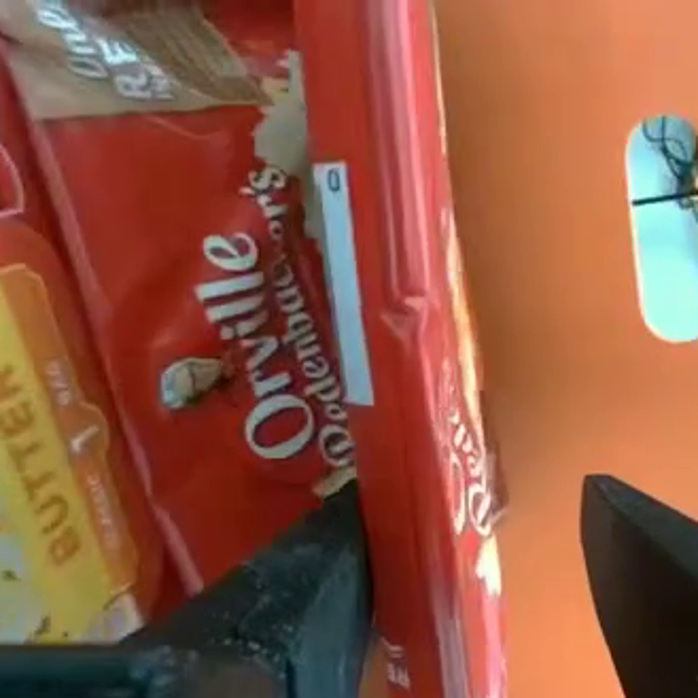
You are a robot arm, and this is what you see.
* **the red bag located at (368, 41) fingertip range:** 6.8 centimetres.
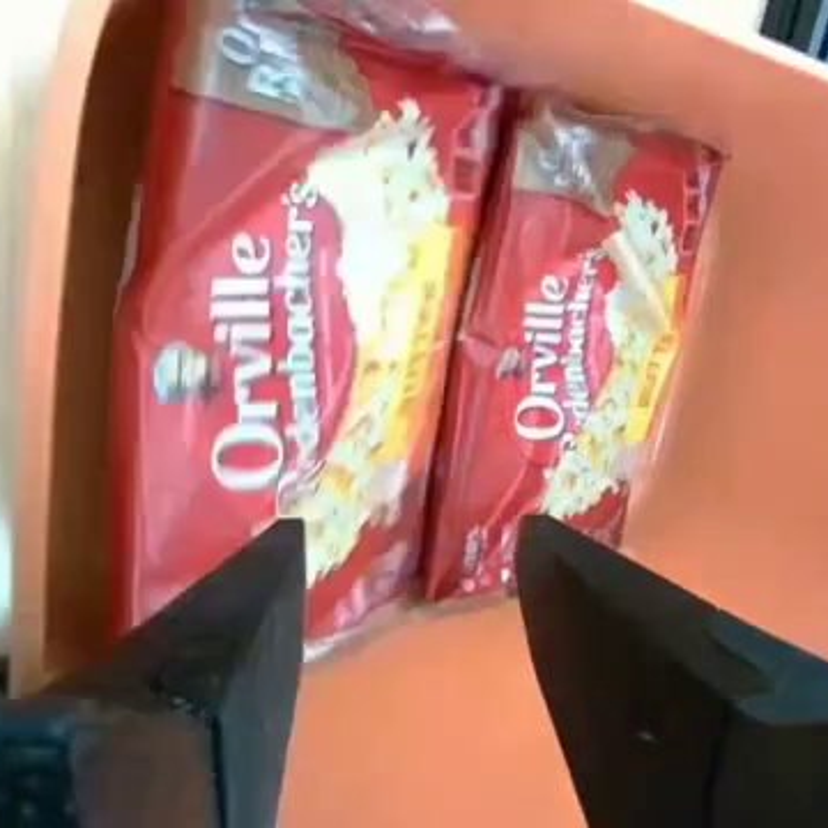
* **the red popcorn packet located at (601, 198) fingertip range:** 15.2 centimetres.
